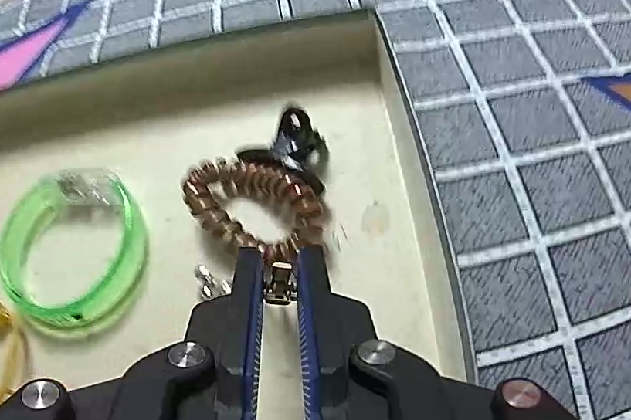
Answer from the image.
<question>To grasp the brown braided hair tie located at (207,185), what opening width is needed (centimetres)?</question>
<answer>3.5</answer>
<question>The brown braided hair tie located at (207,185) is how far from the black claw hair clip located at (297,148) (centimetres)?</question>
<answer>4.0</answer>
